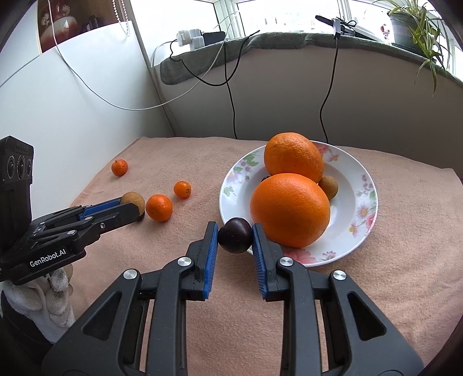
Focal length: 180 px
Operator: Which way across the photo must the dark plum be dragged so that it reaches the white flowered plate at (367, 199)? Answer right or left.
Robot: right
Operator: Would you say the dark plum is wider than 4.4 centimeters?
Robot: no
